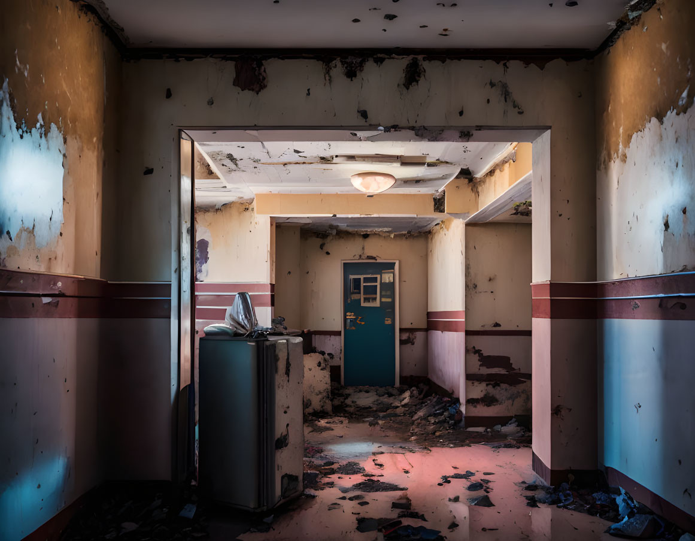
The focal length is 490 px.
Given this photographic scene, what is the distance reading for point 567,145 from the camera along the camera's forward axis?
3146 mm

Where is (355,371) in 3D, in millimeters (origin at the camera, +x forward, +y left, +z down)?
(7785, -132, 1586)

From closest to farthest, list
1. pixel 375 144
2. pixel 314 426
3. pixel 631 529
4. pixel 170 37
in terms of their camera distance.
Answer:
pixel 631 529 < pixel 170 37 < pixel 375 144 < pixel 314 426

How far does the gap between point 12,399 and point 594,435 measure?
10.2 ft

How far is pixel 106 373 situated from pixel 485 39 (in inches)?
119

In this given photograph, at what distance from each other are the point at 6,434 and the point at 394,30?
2755 millimetres

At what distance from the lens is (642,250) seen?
2.60m

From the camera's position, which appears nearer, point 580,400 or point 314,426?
point 580,400

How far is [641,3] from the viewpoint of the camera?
100 inches

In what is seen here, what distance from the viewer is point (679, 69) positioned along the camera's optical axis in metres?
2.30

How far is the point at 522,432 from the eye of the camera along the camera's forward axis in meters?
4.91

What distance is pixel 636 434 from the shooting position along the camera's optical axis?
264 centimetres

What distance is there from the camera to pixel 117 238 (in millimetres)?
3037

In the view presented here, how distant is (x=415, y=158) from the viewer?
447 centimetres

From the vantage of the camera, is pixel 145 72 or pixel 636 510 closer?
pixel 636 510

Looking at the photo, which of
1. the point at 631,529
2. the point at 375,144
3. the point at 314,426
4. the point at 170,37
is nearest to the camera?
the point at 631,529

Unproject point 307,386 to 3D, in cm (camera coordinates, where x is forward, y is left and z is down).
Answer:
(610, 49, 144)

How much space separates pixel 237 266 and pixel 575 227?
4.14 m

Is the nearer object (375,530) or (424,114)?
(375,530)

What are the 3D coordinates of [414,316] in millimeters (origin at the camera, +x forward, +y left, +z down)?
(7953, -1080, 743)

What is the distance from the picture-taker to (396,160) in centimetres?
445

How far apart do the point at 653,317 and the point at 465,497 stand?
61.7 inches

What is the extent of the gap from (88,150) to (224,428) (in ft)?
5.63
